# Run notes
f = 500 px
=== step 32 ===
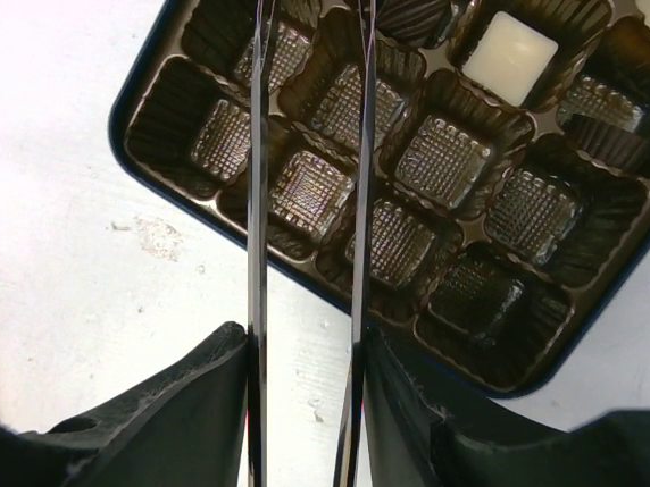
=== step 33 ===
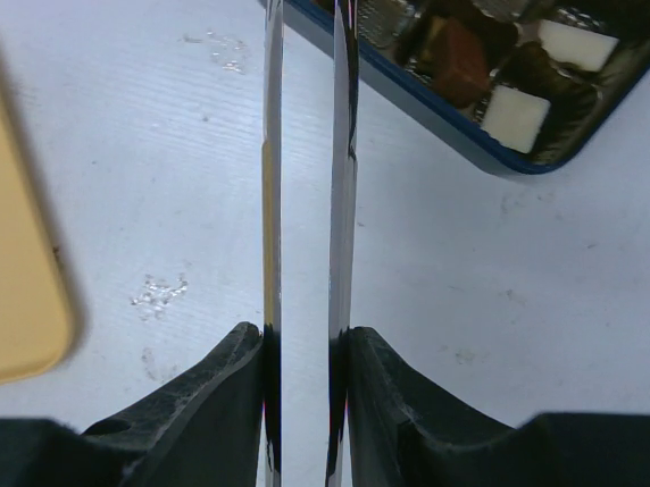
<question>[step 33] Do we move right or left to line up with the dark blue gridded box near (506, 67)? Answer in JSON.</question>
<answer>{"estimate": "right"}</answer>
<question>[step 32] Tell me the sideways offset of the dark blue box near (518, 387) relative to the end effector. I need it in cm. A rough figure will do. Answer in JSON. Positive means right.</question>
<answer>{"right_cm": 7}</answer>
